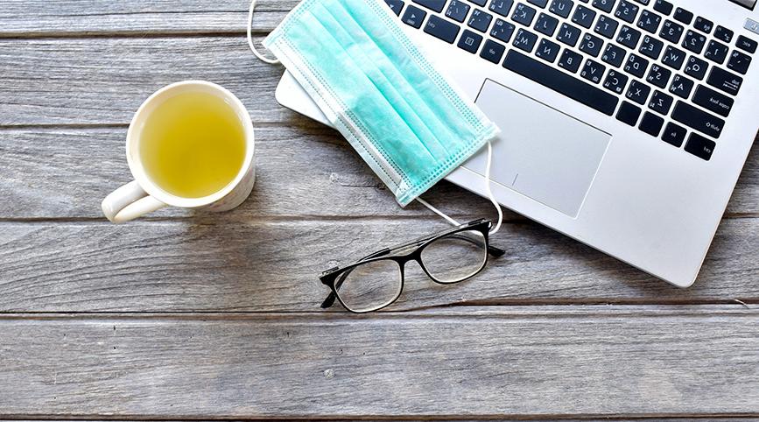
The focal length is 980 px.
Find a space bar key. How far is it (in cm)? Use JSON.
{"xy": [561, 82], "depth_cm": 73.2}
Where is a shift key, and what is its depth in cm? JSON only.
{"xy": [698, 119], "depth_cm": 72.4}
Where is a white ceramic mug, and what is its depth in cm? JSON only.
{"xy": [160, 198], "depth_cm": 66.8}
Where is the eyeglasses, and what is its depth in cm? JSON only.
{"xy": [391, 265], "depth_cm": 76.2}
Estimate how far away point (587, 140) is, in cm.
73.3
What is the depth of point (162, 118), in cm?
69.2
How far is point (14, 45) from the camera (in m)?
0.779
